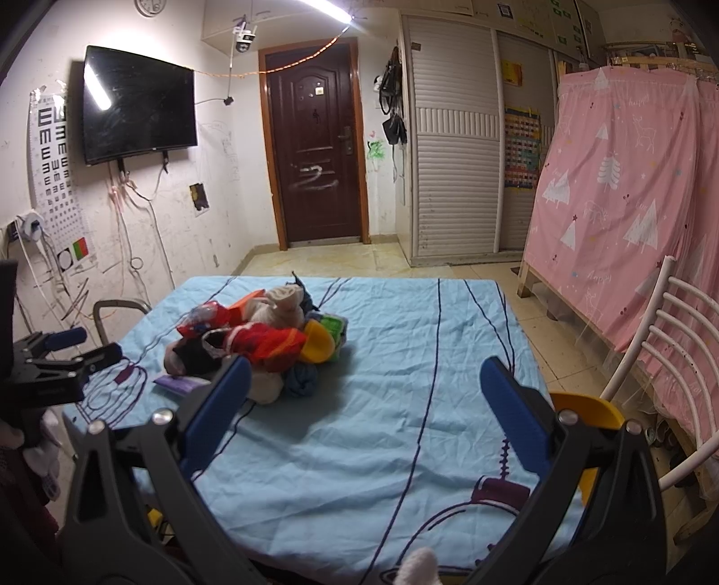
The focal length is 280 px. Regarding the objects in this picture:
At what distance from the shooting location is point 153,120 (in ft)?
3.071

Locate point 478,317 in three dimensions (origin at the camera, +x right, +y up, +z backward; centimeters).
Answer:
(15.1, -4.5, -34.4)

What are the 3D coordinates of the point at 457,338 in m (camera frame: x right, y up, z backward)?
(0.111, -0.065, -0.314)

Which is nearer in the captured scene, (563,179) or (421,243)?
(563,179)

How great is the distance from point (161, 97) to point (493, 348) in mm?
1783

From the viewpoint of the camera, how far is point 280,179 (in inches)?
96.91

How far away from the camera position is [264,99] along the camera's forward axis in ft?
6.645

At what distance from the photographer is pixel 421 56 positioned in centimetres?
144.7

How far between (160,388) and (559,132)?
6.517ft

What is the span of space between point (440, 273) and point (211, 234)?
1786 mm

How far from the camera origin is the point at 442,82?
154.6cm

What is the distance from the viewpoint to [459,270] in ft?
6.953

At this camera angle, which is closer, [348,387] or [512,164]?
[348,387]

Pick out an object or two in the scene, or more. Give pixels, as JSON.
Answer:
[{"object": "white metal chair", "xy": [665, 342]}]

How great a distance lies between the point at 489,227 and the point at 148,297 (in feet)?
7.900

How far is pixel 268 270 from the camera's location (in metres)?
2.346

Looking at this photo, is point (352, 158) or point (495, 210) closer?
point (495, 210)

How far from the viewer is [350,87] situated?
2077mm
